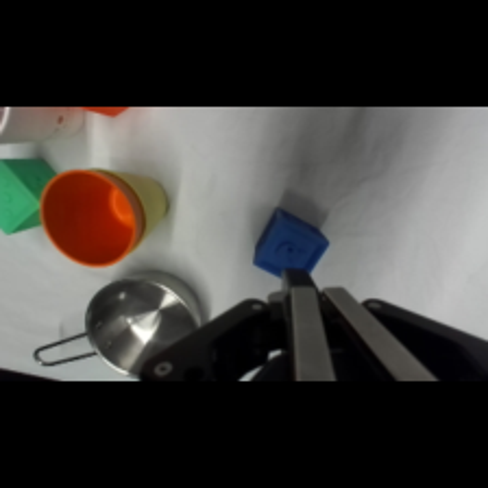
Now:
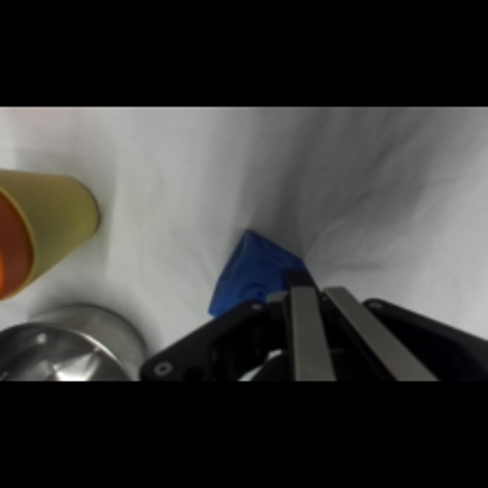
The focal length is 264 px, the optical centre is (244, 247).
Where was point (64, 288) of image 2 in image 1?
[139, 259]
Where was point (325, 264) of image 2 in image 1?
[335, 233]
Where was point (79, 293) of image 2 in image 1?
[150, 262]
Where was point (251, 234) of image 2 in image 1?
[280, 210]
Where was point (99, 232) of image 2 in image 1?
[166, 216]
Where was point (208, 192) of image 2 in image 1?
[247, 183]
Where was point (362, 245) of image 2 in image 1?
[363, 217]
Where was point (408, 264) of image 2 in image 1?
[398, 231]
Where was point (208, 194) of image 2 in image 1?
[247, 184]
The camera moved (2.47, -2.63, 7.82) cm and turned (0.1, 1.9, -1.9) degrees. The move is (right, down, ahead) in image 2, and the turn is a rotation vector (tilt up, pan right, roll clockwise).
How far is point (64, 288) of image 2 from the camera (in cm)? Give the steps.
In image 1: (139, 259)
Lens distortion: small
Without the rotation = (139, 259) rotated by (-0.1, -1.9, 1.9) degrees = (128, 256)
Parallax in x = 128 - 64 = 64 px
Pixels from centre = 128 - 244 = -116 px
Depth = (focal length · move right - pixels from centre · move ahead) / parallax = (264 · 2.47 - (-116) · 7.82) / 64 = (652.08 - (-907.12)) / 64 = 1559.2 / 64 = 24.4 cm
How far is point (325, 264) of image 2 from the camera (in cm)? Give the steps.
In image 1: (335, 233)
Lens distortion: small
Without the rotation = (335, 233) rotated by (-0.1, -1.9, 1.9) degrees = (326, 236)
Parallax in y = 236 - 264 = -28 px
Pixels from centre = 236 - 247 = -11 px
Depth = (focal length · move down - pixels from centre · move ahead) / parallax = (264 · (-2.63) - (-11) · 7.82) / (-28) = (-694.32 - (-86.02)) / (-28) = -608.3 / (-28) = 21.7 cm
